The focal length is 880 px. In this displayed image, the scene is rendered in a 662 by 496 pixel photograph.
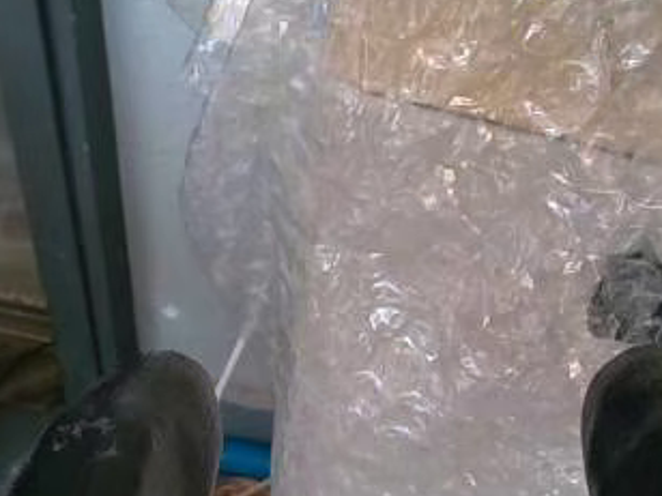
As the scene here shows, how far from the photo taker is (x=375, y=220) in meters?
0.174

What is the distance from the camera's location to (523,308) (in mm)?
167

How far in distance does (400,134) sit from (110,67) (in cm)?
70.8

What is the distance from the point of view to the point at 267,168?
189 millimetres

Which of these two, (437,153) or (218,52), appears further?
(218,52)

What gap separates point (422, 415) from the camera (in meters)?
0.188

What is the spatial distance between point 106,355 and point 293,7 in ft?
2.712

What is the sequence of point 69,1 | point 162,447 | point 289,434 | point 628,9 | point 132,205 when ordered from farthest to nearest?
point 132,205 > point 69,1 > point 289,434 > point 628,9 > point 162,447

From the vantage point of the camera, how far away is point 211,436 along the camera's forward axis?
10.8cm

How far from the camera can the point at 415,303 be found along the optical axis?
177 millimetres

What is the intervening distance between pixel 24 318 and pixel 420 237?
105.5 centimetres

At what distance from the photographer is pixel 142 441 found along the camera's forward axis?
0.078 metres

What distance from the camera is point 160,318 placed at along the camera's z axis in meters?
0.954

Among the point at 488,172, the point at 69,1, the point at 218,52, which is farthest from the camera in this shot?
the point at 69,1

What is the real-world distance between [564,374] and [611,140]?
0.157 ft

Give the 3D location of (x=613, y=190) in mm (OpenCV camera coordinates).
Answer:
(48, -10, 149)

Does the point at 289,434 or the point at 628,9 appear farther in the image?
the point at 289,434

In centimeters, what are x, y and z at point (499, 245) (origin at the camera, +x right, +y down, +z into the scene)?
(3.1, 0.0, 16.3)

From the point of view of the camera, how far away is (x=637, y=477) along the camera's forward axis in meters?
0.087

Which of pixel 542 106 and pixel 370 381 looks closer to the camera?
pixel 542 106

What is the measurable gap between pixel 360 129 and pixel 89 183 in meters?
0.725

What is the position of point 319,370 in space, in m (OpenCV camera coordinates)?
(-0.003, 0.028, 0.199)

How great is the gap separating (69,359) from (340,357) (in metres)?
0.817
